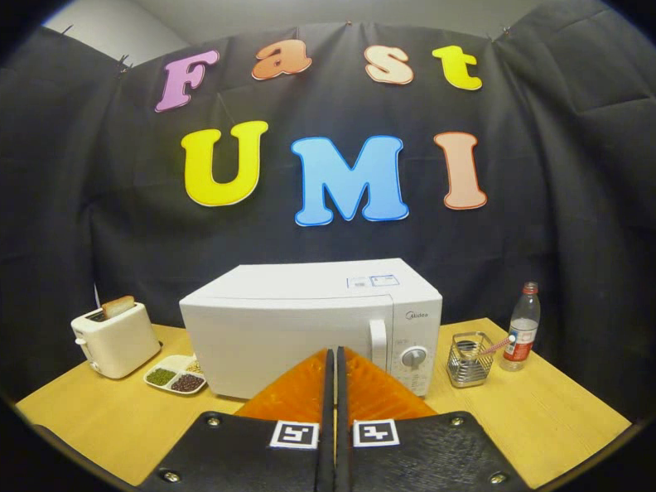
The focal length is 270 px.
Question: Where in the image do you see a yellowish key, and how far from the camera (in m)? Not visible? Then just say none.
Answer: none

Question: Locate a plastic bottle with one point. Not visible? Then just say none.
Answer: (522,329)

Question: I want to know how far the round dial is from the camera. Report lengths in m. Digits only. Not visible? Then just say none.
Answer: 0.357

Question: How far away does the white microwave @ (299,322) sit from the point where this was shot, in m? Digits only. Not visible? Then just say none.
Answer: 0.361

